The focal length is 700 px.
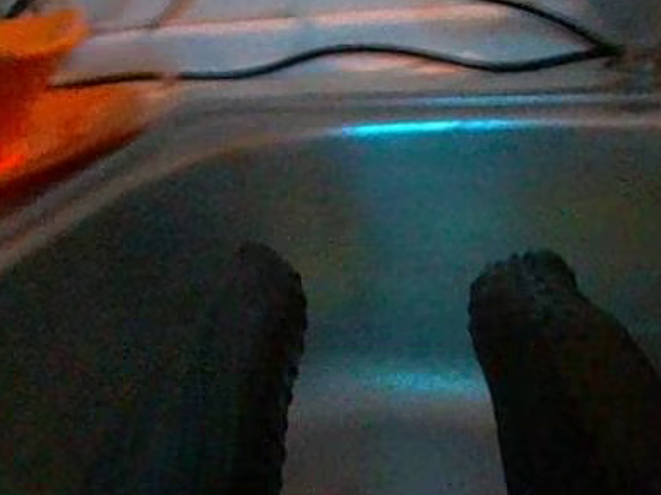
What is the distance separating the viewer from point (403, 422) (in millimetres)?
385

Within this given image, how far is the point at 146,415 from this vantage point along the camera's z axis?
0.216 feet

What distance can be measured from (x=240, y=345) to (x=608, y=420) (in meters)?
0.04

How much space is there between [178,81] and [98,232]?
177mm

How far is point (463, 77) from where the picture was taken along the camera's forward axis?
1.279ft

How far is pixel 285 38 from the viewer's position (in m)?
0.44

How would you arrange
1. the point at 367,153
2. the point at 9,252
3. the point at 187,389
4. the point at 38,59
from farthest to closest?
the point at 367,153 > the point at 38,59 > the point at 9,252 > the point at 187,389

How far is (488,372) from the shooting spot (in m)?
0.09

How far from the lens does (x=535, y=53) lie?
1.291 feet

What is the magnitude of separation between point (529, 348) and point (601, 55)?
1.113ft

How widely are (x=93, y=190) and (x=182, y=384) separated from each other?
0.26 m

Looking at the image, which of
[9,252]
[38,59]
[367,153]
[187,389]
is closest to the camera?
[187,389]

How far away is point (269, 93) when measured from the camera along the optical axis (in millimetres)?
401

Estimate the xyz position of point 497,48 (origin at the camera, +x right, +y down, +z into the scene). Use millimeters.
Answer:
(98, -117, 400)

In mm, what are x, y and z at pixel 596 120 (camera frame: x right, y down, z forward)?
(129, -61, 330)

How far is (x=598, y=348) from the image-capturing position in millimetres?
73

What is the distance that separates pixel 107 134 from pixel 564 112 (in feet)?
0.75

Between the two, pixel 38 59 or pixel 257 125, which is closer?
pixel 38 59

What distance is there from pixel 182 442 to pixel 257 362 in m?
0.01

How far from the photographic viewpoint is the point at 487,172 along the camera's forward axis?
352 mm

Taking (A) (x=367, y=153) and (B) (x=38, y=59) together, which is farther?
(A) (x=367, y=153)

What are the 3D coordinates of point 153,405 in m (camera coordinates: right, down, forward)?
(-0.017, 0.015, 0.067)

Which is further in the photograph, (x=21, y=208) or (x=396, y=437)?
(x=396, y=437)
